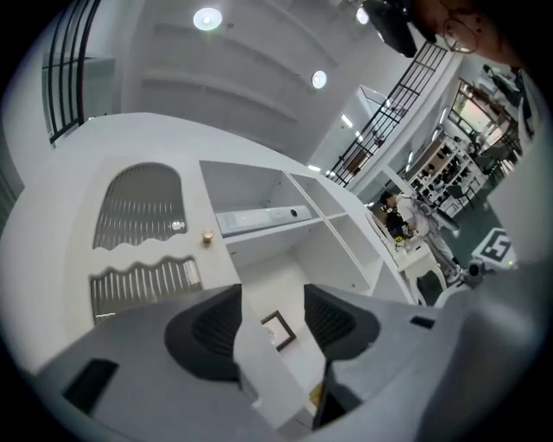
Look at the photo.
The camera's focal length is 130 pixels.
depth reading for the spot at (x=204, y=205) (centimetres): 26.1
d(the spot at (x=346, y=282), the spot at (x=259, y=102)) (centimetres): 516.3
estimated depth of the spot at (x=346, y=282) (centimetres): 43.9
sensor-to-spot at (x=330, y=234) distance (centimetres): 47.5
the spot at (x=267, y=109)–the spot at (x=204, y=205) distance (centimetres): 516.4
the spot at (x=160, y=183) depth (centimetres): 24.1
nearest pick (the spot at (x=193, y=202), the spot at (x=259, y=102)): spot at (x=193, y=202)
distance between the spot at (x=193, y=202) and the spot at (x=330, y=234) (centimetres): 45.6
